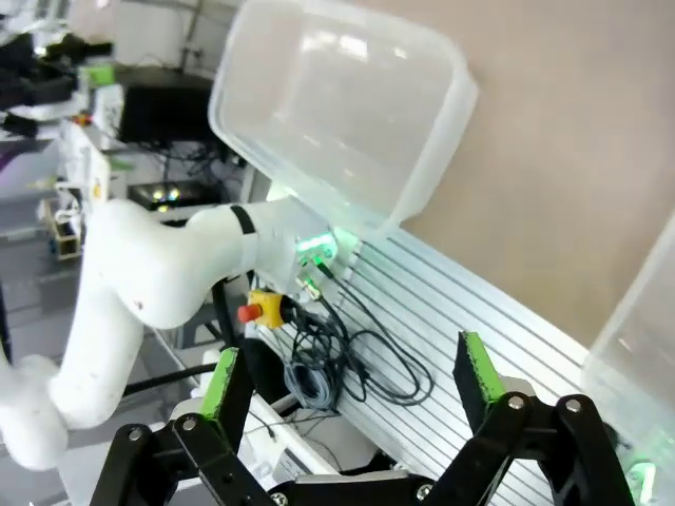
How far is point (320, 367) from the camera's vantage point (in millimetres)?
734

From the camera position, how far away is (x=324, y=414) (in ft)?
2.65

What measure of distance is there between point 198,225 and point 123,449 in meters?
0.47

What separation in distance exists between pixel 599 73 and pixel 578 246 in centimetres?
17.2

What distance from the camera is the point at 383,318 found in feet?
2.19

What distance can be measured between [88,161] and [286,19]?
5.191 feet

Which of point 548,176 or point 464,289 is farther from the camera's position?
point 464,289

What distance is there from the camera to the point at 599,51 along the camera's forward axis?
0.866 ft

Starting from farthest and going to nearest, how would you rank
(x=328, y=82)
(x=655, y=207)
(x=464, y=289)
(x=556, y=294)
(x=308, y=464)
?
(x=308, y=464), (x=464, y=289), (x=328, y=82), (x=556, y=294), (x=655, y=207)

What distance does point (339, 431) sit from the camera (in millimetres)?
802

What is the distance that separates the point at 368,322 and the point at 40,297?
4305 millimetres

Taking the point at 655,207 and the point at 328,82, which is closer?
the point at 655,207

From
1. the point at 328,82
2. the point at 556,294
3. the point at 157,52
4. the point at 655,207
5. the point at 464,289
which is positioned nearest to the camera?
the point at 655,207

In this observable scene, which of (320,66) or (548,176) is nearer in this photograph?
(548,176)

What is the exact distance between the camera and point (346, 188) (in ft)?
1.61

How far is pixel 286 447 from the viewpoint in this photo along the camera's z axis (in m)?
0.75

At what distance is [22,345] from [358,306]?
12.509 ft

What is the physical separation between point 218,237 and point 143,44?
2237 mm

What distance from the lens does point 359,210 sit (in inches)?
15.13

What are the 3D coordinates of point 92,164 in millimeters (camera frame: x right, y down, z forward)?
(-1157, -450, 1509)

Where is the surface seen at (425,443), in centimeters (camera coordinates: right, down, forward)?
(16.7, 34.7, 65.9)

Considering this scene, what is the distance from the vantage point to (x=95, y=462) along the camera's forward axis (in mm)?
804

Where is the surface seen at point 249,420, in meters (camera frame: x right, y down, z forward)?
(-0.204, 0.369, 0.818)
